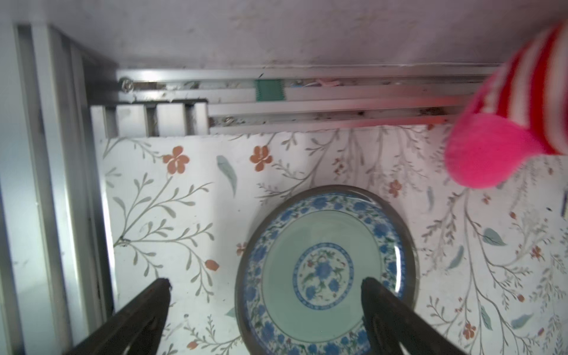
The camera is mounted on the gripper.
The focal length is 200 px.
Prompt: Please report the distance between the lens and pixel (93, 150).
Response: roughly 5.6 in

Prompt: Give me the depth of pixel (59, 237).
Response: roughly 5.3 in

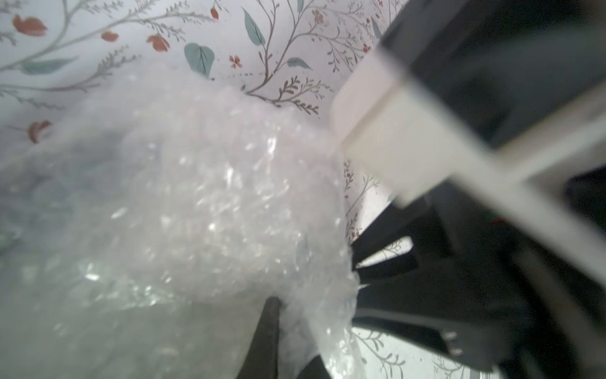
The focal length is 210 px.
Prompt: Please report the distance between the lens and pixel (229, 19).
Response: roughly 6.1 in

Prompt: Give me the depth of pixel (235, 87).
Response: roughly 5.7 in

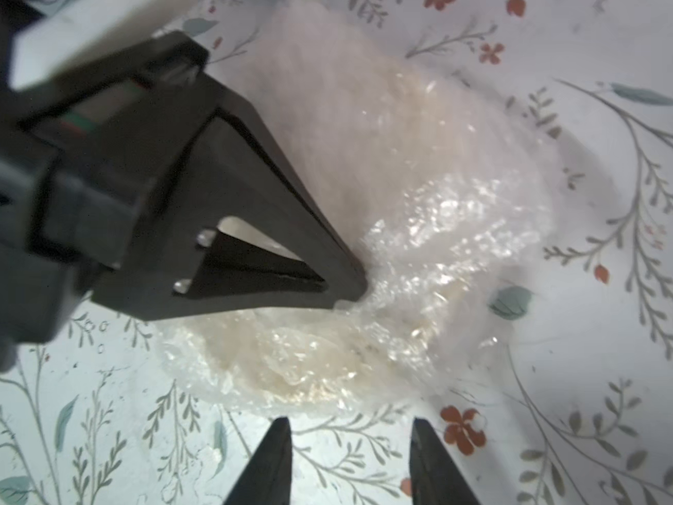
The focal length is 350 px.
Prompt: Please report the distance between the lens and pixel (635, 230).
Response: roughly 5.1 in

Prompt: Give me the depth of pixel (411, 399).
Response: roughly 5.7 in

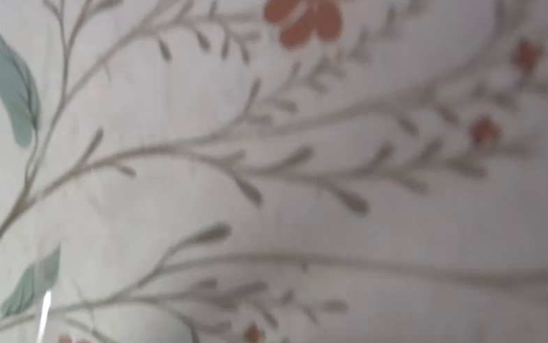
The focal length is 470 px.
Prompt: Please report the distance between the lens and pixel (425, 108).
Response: roughly 3.3 in

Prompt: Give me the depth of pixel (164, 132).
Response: roughly 3.7 in

